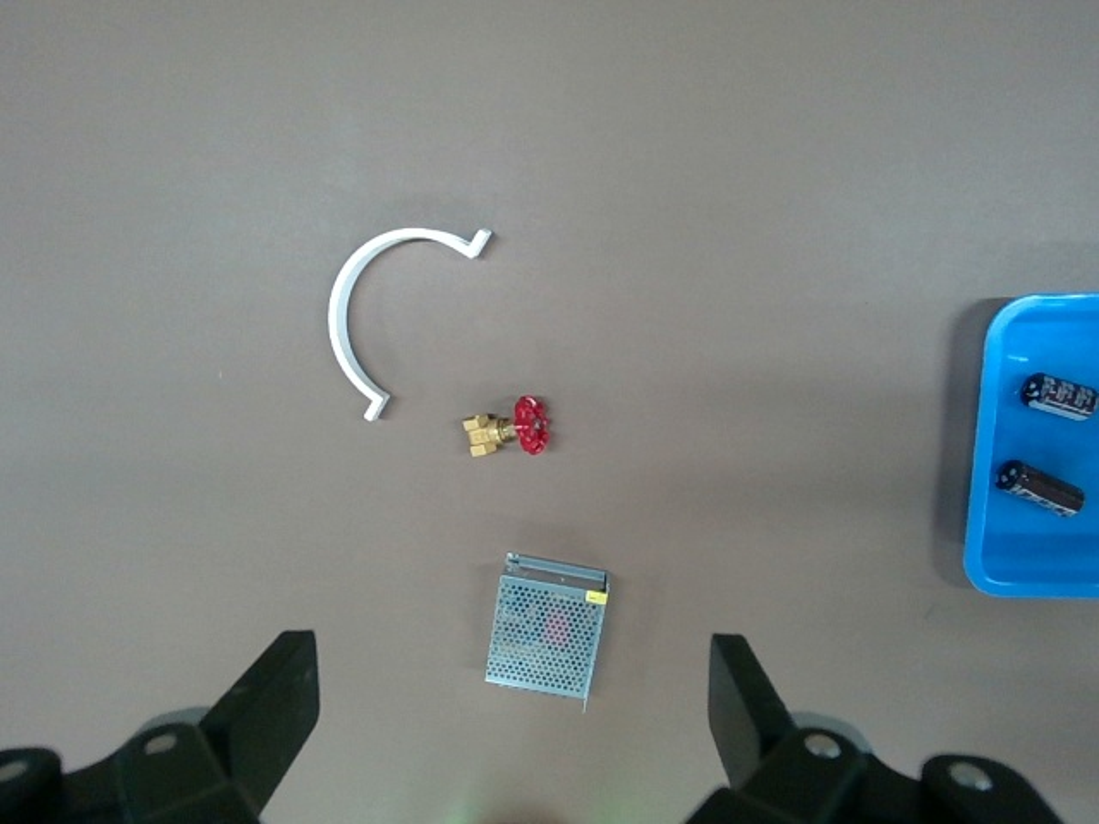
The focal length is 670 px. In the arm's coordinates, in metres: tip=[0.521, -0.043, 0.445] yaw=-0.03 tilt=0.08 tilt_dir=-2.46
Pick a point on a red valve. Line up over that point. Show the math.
Red valve: pixel (533, 424)
Going straight down, the gripper lands at: (575, 416)
Error right in the picture ≈ -0.034 m
Error up in the picture ≈ -0.001 m
Picture right, in the arm's axes = (cos(yaw), sin(yaw)) = (cos(-0.03), sin(-0.03)) = (1.000, -0.030)
Picture up, in the arm's axes = (-sin(yaw), cos(yaw)) = (0.030, 1.000)
Move = error right × picture right + error up × picture up = -0.034 × (1.000, -0.030) + (-0.001) × (0.030, 1.000) = (-0.034, 0.000) m
Target = tip + move = (0.521, -0.043) + (-0.034, 0.000) = (0.487, -0.043) m
Distance to move = √((-0.034)² + 0.000²) = 0.034 m
Lined up to begin with (within 0.02 m)? 0.034 ≥ 0.02, so no
